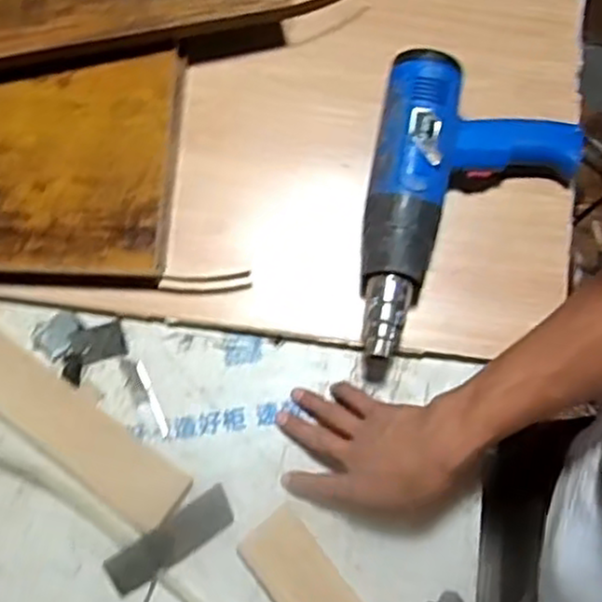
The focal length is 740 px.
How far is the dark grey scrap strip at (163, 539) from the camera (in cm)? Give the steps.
Endpoints: (111, 582), (228, 500)
Actual size ≈ 12.3 cm
Apparent size = √((228 - 111)² + (582 - 500)²) = 143 px
Depth = focal length · actual size / apparent size = 740 · 12.3 / 143 = 63.7 cm
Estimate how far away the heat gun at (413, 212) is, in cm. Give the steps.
Endpoints: (510, 118), (367, 380)
Actual size ≈ 26.9 cm
Apparent size = √((510 - 367)² + (380 - 118)²) = 298 px
Depth = focal length · actual size / apparent size = 740 · 26.9 / 298 = 66.8 cm
